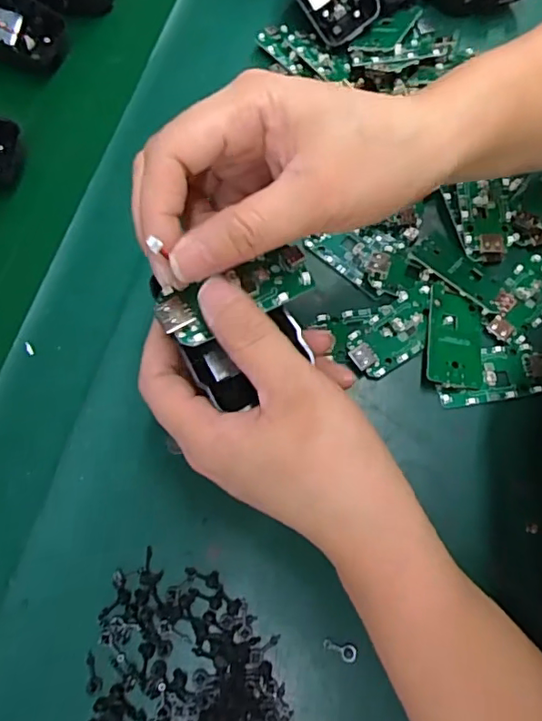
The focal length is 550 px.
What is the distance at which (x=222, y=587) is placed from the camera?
0.265 meters

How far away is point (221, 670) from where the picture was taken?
0.251 metres

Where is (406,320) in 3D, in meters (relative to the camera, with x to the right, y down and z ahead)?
(0.076, -0.023, 0.307)

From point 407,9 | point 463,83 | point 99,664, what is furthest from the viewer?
point 407,9

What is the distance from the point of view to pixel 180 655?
0.837 ft

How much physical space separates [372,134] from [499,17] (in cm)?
30.0

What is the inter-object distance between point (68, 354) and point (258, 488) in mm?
161

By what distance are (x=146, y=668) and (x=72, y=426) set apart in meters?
0.123

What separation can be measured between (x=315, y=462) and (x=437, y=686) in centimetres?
8.6

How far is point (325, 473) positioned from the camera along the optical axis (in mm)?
182

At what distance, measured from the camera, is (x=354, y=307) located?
12.41 inches

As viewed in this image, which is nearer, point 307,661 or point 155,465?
point 307,661

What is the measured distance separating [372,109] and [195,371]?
0.374 ft

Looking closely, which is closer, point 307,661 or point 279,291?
point 279,291

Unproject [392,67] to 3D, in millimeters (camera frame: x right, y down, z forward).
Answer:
(79, -190, 355)

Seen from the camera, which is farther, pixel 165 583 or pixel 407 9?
pixel 407 9

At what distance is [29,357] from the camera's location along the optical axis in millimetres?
305

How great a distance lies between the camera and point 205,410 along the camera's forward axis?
20.3 centimetres

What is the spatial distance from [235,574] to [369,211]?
0.181 m

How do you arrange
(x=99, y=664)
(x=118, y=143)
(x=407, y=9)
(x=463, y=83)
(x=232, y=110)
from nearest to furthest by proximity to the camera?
(x=232, y=110) → (x=463, y=83) → (x=99, y=664) → (x=118, y=143) → (x=407, y=9)

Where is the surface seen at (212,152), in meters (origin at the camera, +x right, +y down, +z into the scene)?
(-0.020, -0.073, 0.191)

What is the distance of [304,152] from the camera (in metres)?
0.189

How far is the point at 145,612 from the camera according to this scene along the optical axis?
260 millimetres
